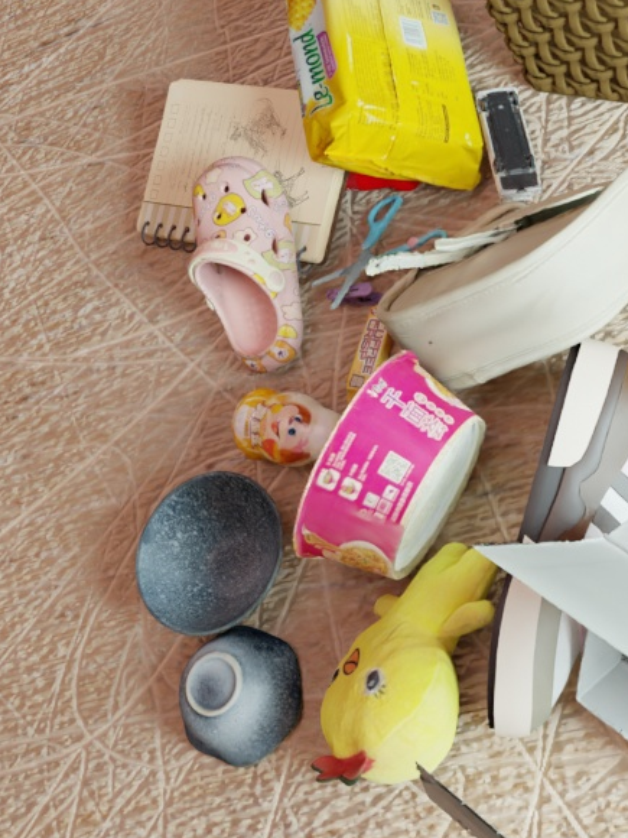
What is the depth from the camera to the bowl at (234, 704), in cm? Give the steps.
Edge pixels: (241, 625), (241, 767)
Physical size parallel to the image plane ≈ 11.2 cm
Apparent size = 767 − 625 = 142 px
Focal length ≈ 1320 px
Depth = focal length × physical size ÷ apparent size = 1320 × 11.2 ÷ 142 = 104.1 cm
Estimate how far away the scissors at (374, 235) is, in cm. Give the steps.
Edge pixels: (330, 307), (445, 231)
Physical size parallel to the image plane ≈ 12.1 cm
Apparent size = √((445 − 330)² + (307 − 231)²) = 138 px
Depth = focal length × physical size ÷ apparent size = 1320 × 12.1 ÷ 138 = 115.7 cm
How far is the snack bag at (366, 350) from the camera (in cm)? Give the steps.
Edge pixels: (379, 319), (348, 401)
Physical size parallel to the image plane ≈ 7.5 cm
Apparent size = √((379 − 348)² + (401 − 319)²) = 88 px
Depth = focal length × physical size ÷ apparent size = 1320 × 7.5 ÷ 88 = 112.5 cm
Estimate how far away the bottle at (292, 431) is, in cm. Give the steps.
Edge pixels: (232, 418), (338, 418)
Physical size parallel to the image plane ≈ 8.9 cm
Apparent size = 338 − 232 = 106 px
Depth = focal length × physical size ÷ apparent size = 1320 × 8.9 ÷ 106 = 110.8 cm
